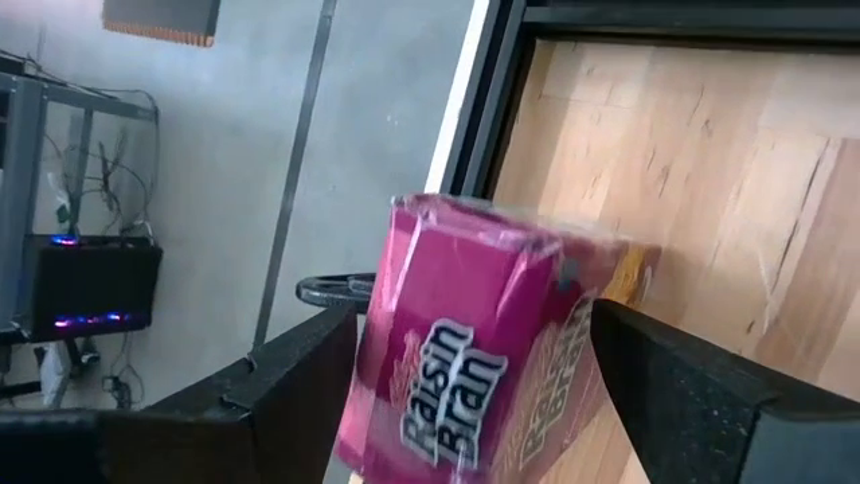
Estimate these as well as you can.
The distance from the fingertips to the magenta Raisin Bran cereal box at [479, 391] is 2.6 centimetres.
